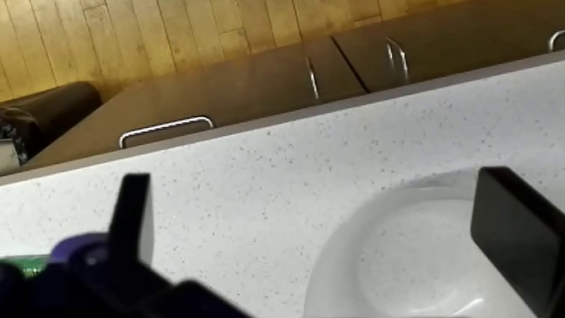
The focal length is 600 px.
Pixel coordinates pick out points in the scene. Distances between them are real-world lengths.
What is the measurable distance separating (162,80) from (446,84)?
2.742 feet

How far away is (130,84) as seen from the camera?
1367mm

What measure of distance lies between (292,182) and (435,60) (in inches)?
11.96

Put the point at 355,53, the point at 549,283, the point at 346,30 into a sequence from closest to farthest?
the point at 549,283
the point at 355,53
the point at 346,30

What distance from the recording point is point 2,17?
1.322 m

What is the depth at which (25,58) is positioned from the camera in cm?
135.0

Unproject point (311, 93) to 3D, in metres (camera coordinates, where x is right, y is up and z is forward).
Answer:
(0.034, 0.081, 0.742)

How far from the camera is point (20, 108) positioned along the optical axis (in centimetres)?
96.7

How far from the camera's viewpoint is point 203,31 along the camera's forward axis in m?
1.329

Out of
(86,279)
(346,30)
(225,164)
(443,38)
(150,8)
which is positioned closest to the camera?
(86,279)

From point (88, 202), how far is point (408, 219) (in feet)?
0.905

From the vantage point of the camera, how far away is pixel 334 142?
501 mm

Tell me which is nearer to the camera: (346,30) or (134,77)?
(346,30)

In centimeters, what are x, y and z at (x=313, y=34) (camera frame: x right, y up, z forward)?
(6.7, 27.7, 133.0)

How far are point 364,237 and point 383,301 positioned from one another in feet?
0.207

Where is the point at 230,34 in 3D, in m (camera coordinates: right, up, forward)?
(-0.117, 0.281, 1.331)

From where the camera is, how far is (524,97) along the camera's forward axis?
1.610 ft

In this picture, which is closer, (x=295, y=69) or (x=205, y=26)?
(x=295, y=69)

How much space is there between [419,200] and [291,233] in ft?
0.358

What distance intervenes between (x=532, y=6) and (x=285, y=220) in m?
0.615

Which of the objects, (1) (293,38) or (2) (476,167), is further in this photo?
(1) (293,38)

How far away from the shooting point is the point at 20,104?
3.314 feet

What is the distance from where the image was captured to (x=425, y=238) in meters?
0.526
